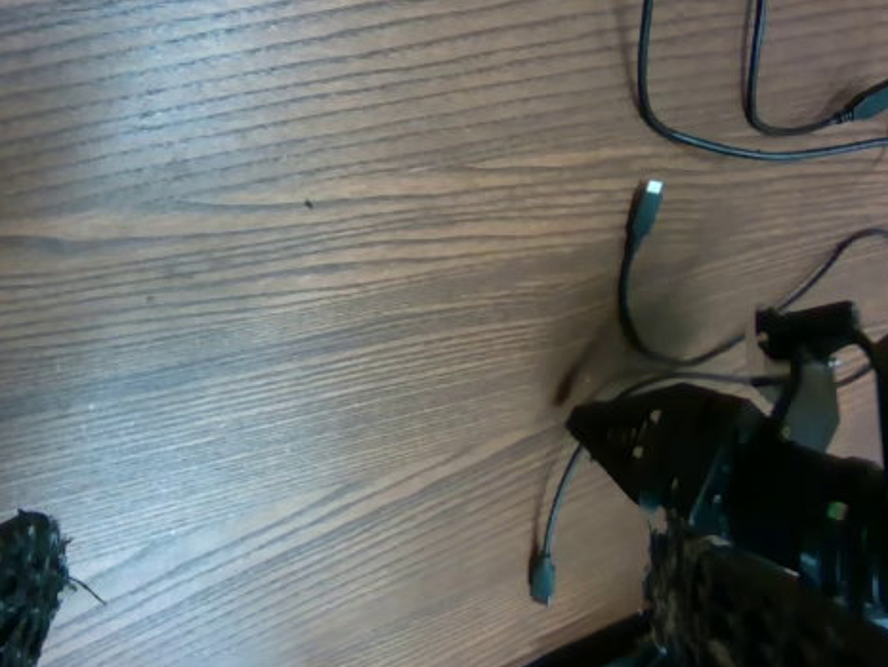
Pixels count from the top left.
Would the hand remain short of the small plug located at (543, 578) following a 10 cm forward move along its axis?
Yes
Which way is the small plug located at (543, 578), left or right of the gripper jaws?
Right
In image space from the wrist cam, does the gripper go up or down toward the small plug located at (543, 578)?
Down
